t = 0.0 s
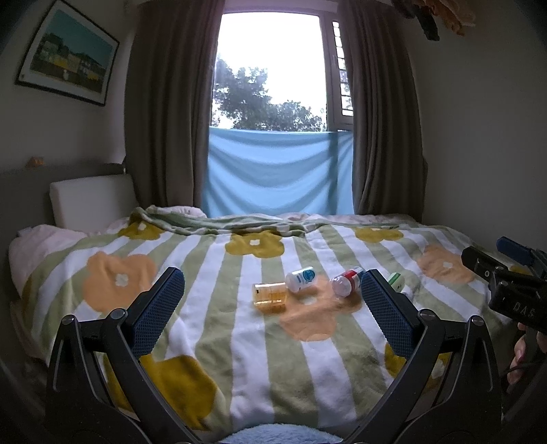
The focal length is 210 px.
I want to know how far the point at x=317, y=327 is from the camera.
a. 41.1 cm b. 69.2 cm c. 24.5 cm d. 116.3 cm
a. 41.1 cm
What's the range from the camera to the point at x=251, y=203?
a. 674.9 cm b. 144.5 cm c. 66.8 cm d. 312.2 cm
b. 144.5 cm
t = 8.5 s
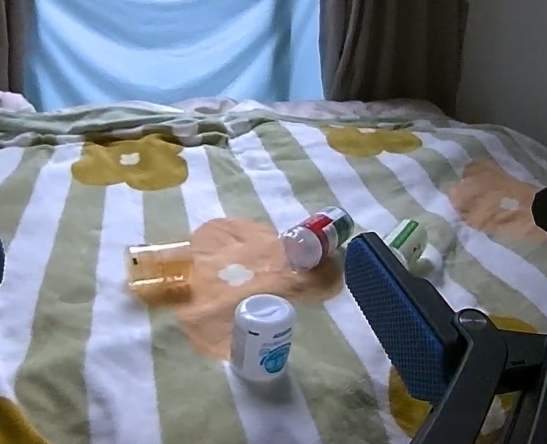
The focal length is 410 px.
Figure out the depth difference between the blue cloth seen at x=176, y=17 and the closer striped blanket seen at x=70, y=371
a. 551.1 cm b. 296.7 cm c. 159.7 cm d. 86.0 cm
d. 86.0 cm
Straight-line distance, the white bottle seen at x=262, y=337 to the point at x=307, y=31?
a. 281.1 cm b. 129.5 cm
b. 129.5 cm
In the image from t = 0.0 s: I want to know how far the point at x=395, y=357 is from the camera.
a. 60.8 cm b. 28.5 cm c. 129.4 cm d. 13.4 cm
b. 28.5 cm
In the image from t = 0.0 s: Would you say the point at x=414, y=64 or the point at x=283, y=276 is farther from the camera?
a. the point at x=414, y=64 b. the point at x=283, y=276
a. the point at x=414, y=64
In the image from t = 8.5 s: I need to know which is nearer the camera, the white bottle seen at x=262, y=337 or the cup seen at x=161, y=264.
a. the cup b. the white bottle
b. the white bottle
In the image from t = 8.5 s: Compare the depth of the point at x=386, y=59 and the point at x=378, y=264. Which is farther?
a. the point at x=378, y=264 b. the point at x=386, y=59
b. the point at x=386, y=59
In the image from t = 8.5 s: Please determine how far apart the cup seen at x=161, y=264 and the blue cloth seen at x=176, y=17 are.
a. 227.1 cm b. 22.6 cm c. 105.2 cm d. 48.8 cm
c. 105.2 cm
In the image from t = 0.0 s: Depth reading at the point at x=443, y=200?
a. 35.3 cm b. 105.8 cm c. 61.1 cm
b. 105.8 cm
